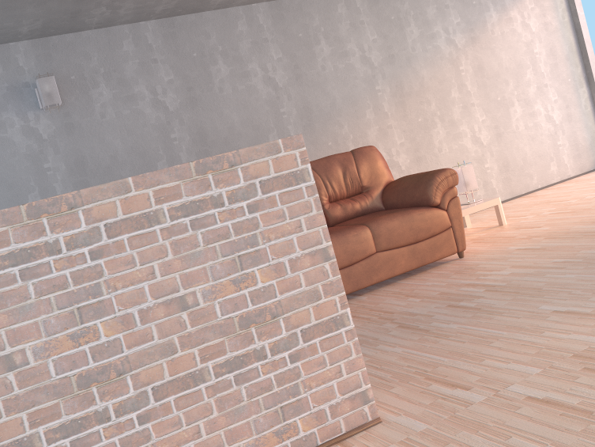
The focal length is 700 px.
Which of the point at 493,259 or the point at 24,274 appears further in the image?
the point at 493,259

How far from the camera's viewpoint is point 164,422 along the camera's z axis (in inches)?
86.6

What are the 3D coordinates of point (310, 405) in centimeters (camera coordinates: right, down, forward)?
(5, 62, 240)

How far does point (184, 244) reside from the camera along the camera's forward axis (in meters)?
2.24

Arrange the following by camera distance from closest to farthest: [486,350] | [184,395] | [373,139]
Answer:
[184,395], [486,350], [373,139]

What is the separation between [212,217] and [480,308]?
185cm

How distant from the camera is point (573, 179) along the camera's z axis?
764 centimetres

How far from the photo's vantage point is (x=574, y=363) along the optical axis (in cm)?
254

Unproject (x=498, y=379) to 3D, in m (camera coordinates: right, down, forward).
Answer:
(0.74, 0.57, 2.60)

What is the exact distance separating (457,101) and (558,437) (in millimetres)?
5553

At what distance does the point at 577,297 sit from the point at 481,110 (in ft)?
14.1

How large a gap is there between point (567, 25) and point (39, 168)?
5877 millimetres

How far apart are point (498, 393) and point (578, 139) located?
6.11 meters

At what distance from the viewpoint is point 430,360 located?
302 centimetres

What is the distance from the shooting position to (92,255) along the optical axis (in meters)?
2.13

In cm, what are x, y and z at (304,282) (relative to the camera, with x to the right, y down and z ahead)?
(2, 20, 241)

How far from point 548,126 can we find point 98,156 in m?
4.84

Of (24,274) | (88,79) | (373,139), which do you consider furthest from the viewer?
(373,139)

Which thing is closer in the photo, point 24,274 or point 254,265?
point 24,274

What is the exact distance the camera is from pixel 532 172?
755 cm

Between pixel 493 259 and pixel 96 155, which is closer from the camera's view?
pixel 493 259

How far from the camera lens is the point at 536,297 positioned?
3507 mm

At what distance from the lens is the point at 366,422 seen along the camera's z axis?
249cm
